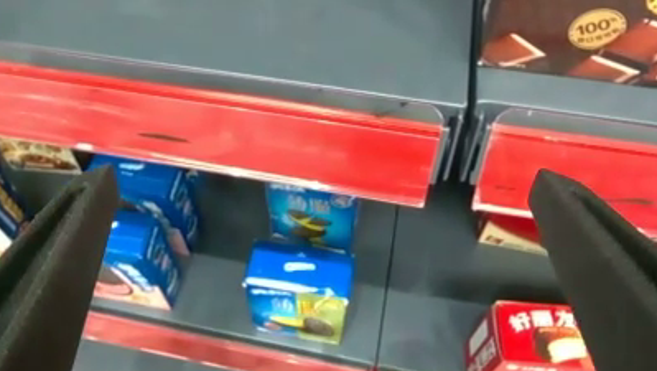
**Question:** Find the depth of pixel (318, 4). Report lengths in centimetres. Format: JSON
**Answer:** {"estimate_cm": 28.6}

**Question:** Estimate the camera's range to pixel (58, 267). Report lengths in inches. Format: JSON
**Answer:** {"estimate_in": 3.5}

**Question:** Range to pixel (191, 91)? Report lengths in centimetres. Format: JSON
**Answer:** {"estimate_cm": 25.5}

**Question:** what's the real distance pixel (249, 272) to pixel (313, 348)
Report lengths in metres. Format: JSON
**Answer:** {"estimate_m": 0.147}

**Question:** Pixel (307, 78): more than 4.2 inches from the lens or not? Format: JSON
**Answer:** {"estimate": true}

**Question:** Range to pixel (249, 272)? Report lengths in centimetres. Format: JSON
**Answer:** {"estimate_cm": 51.4}

